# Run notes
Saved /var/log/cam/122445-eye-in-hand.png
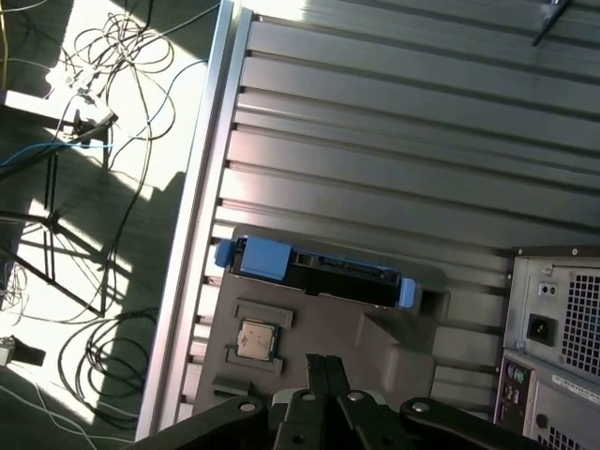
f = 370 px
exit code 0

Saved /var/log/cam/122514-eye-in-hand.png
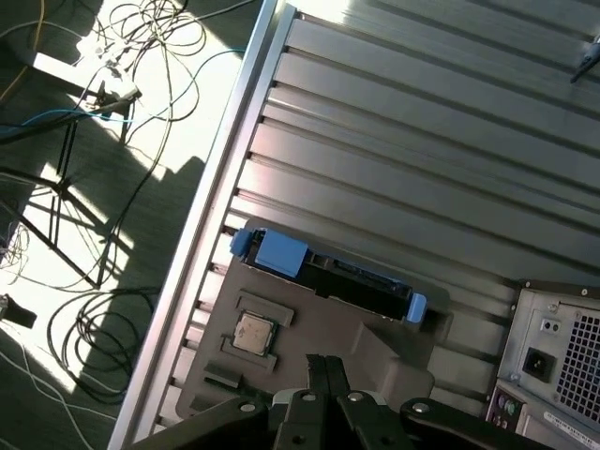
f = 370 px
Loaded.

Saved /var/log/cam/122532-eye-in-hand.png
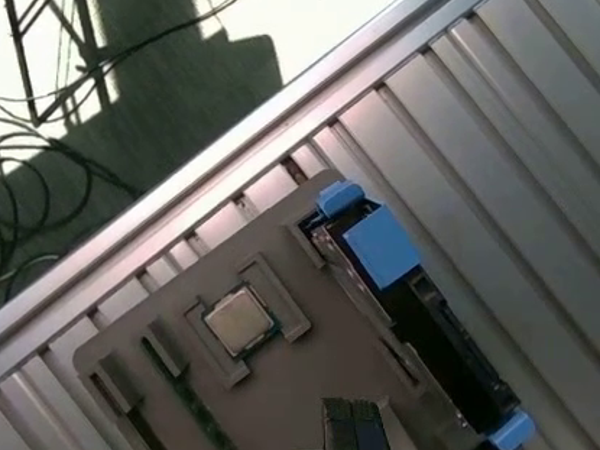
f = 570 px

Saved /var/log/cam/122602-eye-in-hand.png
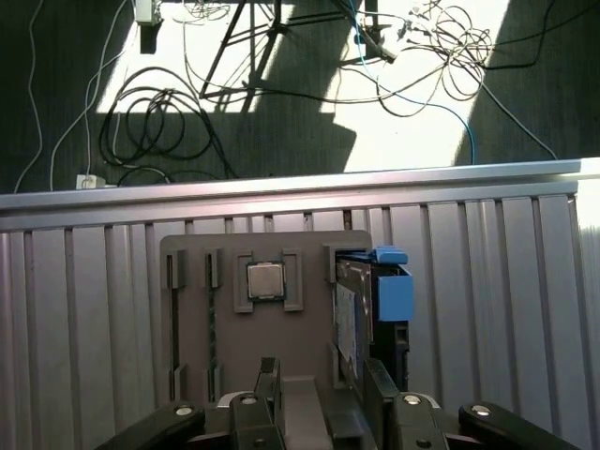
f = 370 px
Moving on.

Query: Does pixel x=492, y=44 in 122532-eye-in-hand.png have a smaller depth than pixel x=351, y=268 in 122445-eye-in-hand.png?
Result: no
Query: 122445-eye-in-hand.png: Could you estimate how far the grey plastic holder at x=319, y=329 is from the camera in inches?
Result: 14.3 inches
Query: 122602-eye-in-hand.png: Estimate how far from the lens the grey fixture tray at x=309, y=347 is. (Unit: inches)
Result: 14.2 inches
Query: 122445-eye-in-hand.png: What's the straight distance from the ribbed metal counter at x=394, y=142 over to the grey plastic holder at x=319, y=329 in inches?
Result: 8.1 inches
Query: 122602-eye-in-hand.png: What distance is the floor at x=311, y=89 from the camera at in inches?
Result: 48.8 inches
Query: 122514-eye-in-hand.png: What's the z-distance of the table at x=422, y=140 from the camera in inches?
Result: 15.1 inches
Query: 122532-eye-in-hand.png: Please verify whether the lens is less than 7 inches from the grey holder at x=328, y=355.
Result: no
